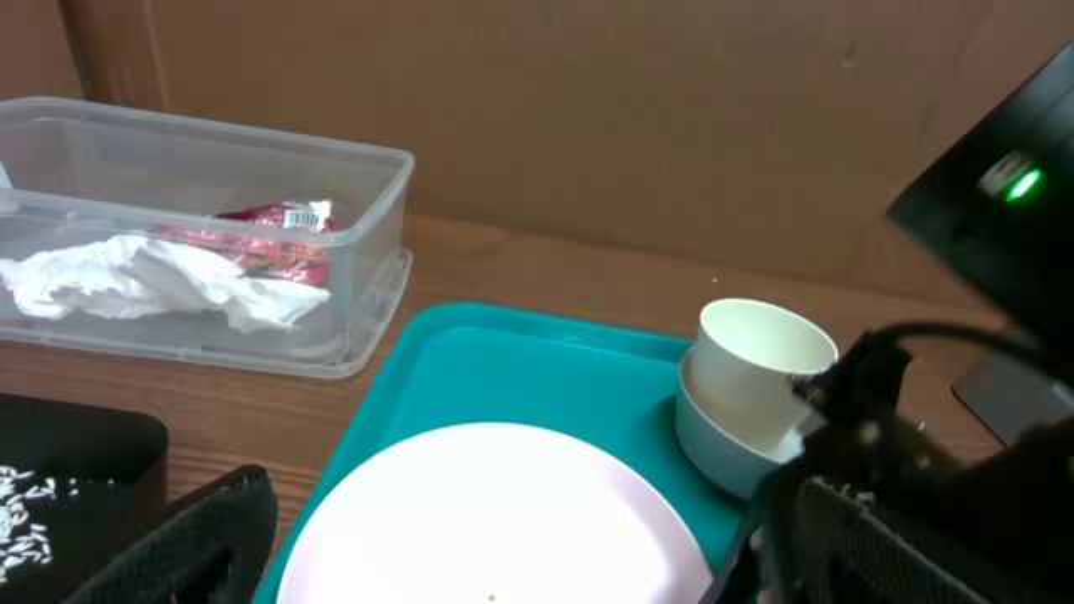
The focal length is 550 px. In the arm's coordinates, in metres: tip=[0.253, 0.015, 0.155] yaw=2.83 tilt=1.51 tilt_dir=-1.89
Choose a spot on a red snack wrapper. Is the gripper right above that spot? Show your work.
Red snack wrapper: at (274, 259)
Where the gripper would land: below the picture
Offset right in the picture ≈ -0.144 m
Offset up in the picture ≈ 0.226 m
Picture right, in the arm's axes = (cos(yaw), sin(yaw)) = (cos(2.83), sin(2.83)) = (-0.952, 0.307)
Picture up, in the arm's axes = (-sin(yaw), cos(yaw)) = (-0.307, -0.952)
Move = offset right × picture right + offset up × picture up = -0.144 × (-0.952, 0.307) + 0.226 × (-0.307, -0.952) = (0.068, -0.259) m
New position = tip + move = (0.253, 0.015) + (0.068, -0.259) = (0.321, -0.244) m
Length of the move = √(0.068² + (-0.259)²) = 0.268 m
Lined up (within 0.02 m)? 0.268 ≥ 0.02, so no
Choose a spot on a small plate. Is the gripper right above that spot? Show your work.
Small plate: at (490, 512)
Where the gripper would land: below the picture
Offset right in the picture ≈ 0.001 m
Offset up in the picture ≈ 0.120 m
Picture right, in the arm's axes = (cos(yaw), sin(yaw)) = (cos(2.83), sin(2.83)) = (-0.952, 0.307)
Picture up, in the arm's axes = (-sin(yaw), cos(yaw)) = (-0.307, -0.952)
Move = offset right × picture right + offset up × picture up = 0.001 × (-0.952, 0.307) + 0.120 × (-0.307, -0.952) = (-0.038, -0.114) m
New position = tip + move = (0.253, 0.015) + (-0.038, -0.114) = (0.215, -0.099) m
Length of the move = √((-0.038)² + (-0.114)²) = 0.120 m
Lined up (within 0.02 m)? 0.120 ≥ 0.02, so no
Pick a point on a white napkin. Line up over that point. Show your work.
White napkin: at (131, 275)
Where the gripper would land: below the picture
Offset right in the picture ≈ -0.239 m
Offset up in the picture ≈ 0.235 m
Picture right, in the arm's axes = (cos(yaw), sin(yaw)) = (cos(2.83), sin(2.83)) = (-0.952, 0.307)
Picture up, in the arm's axes = (-sin(yaw), cos(yaw)) = (-0.307, -0.952)
Move = offset right × picture right + offset up × picture up = -0.239 × (-0.952, 0.307) + 0.235 × (-0.307, -0.952) = (0.155, -0.297) m
New position = tip + move = (0.253, 0.015) + (0.155, -0.297) = (0.408, -0.282) m
Length of the move = √(0.155² + (-0.297)²) = 0.335 m
Already lined up (within 0.02 m)? 0.335 ≥ 0.02, so no
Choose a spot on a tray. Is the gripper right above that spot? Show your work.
Tray: at (490, 363)
Where the gripper would land: below the picture
Offset right in the picture ≈ -0.008 m
Offset up in the picture ≈ 0.255 m
Picture right, in the arm's axes = (cos(yaw), sin(yaw)) = (cos(2.83), sin(2.83)) = (-0.952, 0.307)
Picture up, in the arm's axes = (-sin(yaw), cos(yaw)) = (-0.307, -0.952)
Move = offset right × picture right + offset up × picture up = -0.008 × (-0.952, 0.307) + 0.255 × (-0.307, -0.952) = (-0.071, -0.245) m
New position = tip + move = (0.253, 0.015) + (-0.071, -0.245) = (0.182, -0.230) m
Length of the move = √((-0.071)² + (-0.245)²) = 0.255 m
Lined up (within 0.02 m)? 0.255 ≥ 0.02, so no
